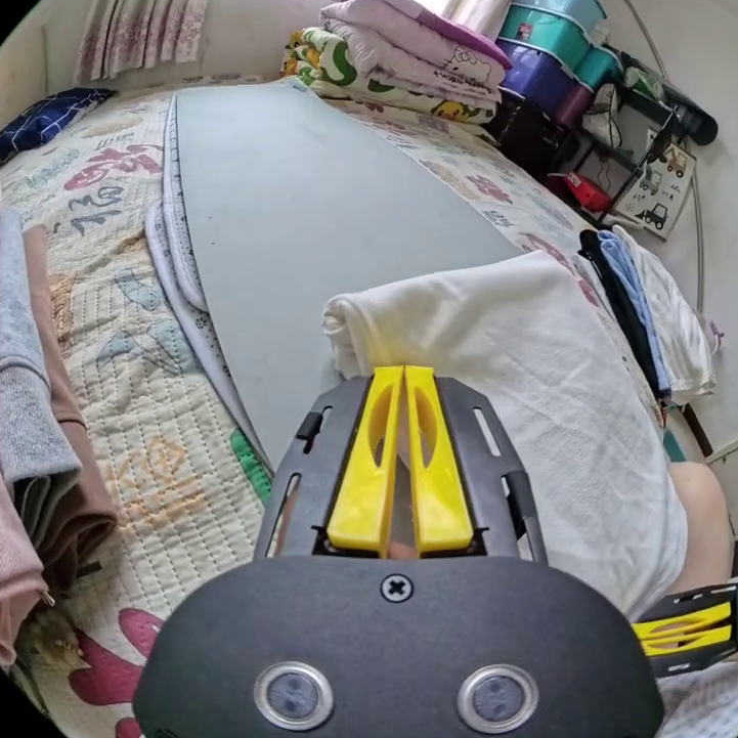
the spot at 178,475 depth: 17.4 centimetres
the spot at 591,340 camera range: 21.6 centimetres
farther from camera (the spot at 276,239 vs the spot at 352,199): The spot at 352,199
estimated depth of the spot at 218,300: 23.0 centimetres
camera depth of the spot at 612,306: 49.2 centimetres
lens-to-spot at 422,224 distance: 38.9 centimetres
